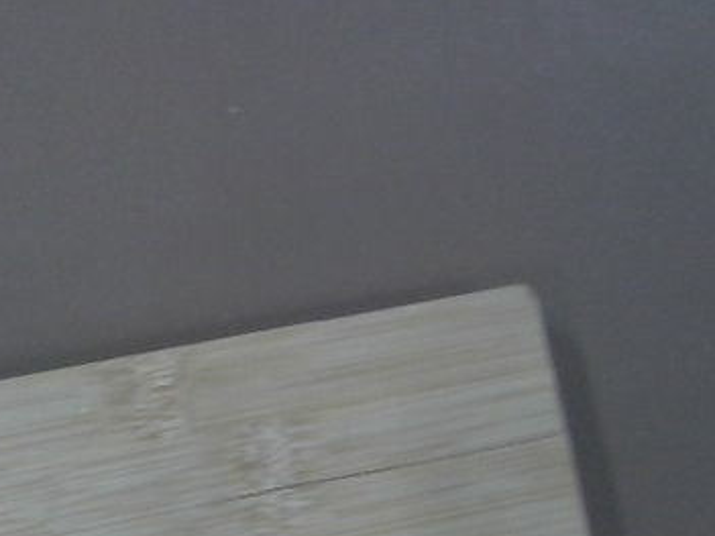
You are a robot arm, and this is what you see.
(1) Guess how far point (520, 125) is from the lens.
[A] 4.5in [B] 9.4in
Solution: B
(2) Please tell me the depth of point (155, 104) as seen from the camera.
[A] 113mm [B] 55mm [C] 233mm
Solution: C
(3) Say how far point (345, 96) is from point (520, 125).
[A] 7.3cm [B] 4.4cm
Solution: B
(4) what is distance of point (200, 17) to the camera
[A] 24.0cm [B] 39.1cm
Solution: A
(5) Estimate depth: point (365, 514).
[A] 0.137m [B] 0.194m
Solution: B
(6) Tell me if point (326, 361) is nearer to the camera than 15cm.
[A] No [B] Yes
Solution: A
